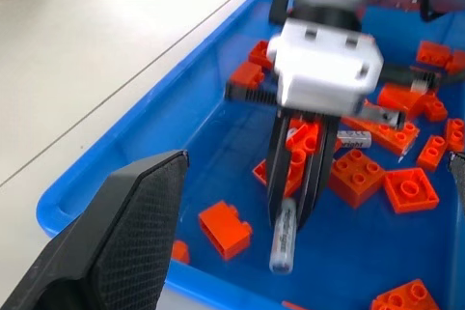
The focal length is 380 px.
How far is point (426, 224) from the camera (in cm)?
24.8
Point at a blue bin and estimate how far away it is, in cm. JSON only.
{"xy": [354, 254], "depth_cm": 23.1}
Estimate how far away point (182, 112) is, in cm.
27.1
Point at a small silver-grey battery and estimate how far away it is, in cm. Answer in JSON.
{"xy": [286, 229], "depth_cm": 22.0}
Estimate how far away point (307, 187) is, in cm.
22.7
